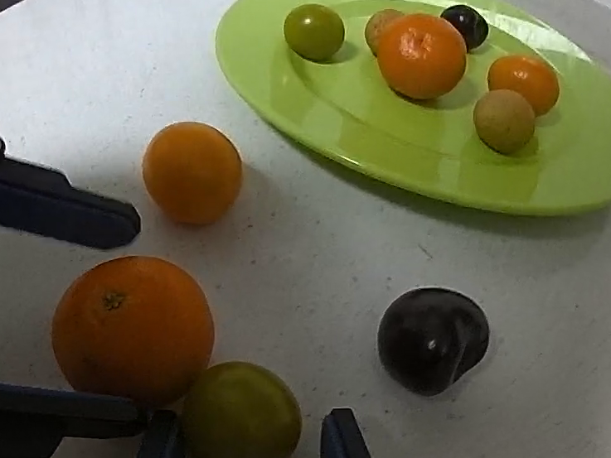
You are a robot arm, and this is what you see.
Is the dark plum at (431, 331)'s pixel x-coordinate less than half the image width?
no
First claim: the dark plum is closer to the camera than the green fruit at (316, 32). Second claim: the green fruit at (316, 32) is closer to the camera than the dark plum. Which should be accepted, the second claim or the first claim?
the first claim
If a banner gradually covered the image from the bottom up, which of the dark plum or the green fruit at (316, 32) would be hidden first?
the dark plum
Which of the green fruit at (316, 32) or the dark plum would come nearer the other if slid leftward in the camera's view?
the dark plum
